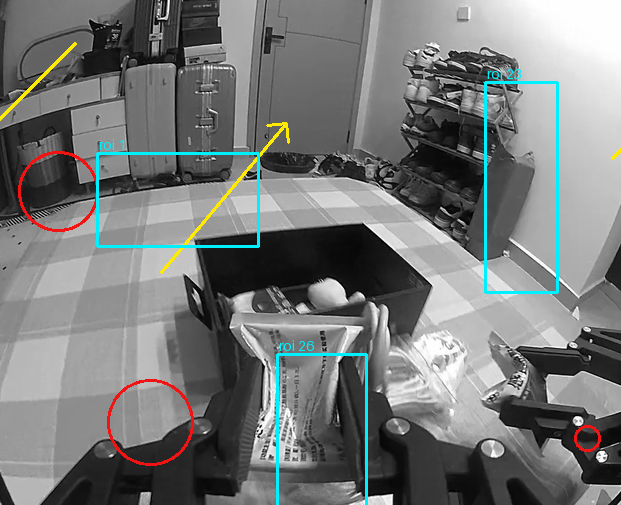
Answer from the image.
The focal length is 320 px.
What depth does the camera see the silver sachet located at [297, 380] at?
11.5 centimeters.
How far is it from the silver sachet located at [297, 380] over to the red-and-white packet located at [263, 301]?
17.2 centimeters.
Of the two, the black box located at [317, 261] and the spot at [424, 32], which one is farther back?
The spot at [424, 32].
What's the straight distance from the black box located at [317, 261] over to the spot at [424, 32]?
219.2 centimeters.
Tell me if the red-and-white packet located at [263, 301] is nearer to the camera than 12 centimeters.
No.
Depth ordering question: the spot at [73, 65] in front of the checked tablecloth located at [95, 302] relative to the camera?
No.
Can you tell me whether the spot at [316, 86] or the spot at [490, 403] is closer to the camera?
The spot at [490, 403].
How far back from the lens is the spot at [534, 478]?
4.7 centimeters.
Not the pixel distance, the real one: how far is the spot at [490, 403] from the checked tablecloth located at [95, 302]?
36.2 centimeters.
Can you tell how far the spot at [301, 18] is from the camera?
191.6 centimeters.
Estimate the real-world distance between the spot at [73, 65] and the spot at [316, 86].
176.1 centimeters.
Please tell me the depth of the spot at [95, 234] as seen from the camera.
39.8 centimeters.
